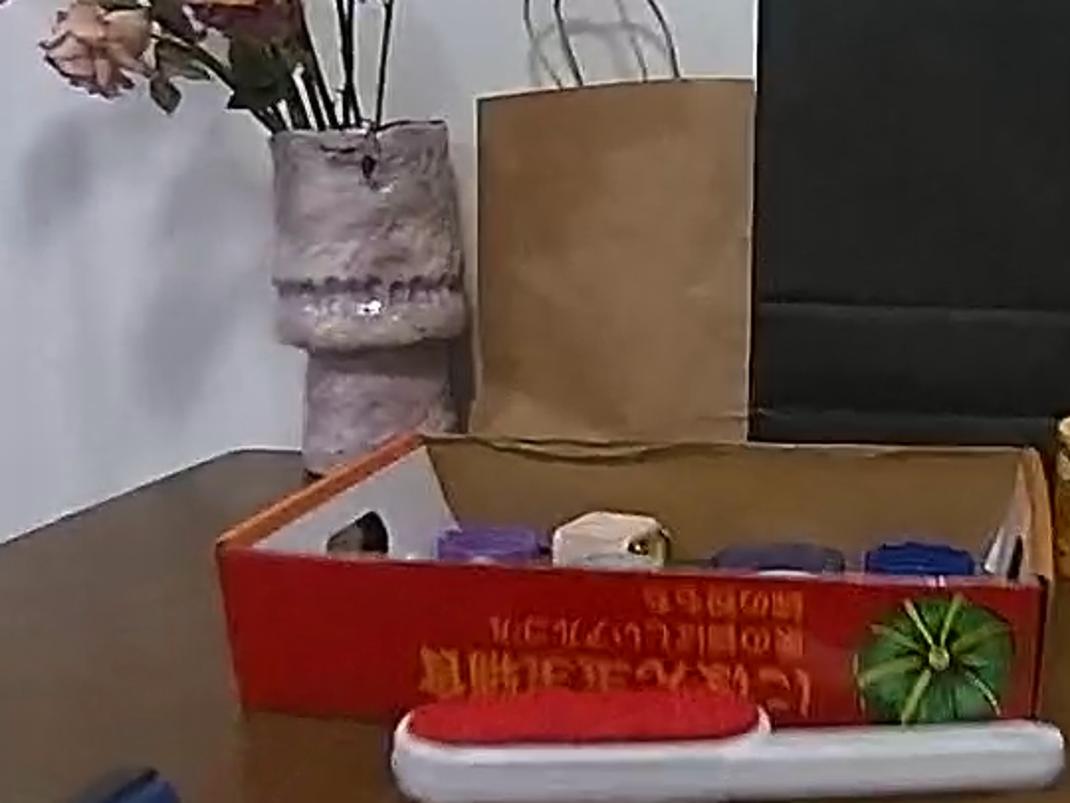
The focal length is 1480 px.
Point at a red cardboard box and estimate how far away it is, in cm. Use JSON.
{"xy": [637, 643], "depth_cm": 54.3}
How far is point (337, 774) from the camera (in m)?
0.530
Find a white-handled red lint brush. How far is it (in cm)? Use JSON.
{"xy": [726, 756], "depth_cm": 49.2}
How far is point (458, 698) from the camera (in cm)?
52.6
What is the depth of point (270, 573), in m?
0.569
